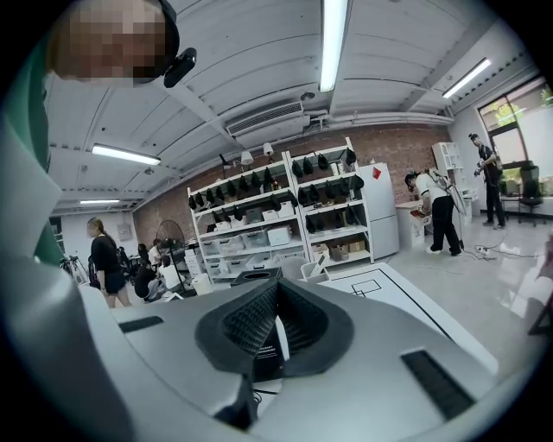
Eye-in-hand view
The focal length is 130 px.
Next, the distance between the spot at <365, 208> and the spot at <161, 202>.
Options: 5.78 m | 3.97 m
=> 5.78 m
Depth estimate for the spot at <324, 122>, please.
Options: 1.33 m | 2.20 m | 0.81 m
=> 2.20 m
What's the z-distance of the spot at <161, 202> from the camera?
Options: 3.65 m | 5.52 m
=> 3.65 m
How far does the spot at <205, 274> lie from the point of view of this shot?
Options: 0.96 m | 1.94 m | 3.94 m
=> 1.94 m
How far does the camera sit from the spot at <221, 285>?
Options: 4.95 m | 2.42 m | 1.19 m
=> 2.42 m
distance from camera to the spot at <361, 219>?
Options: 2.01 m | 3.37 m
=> 2.01 m
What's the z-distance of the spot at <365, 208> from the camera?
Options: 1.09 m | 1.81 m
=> 1.81 m
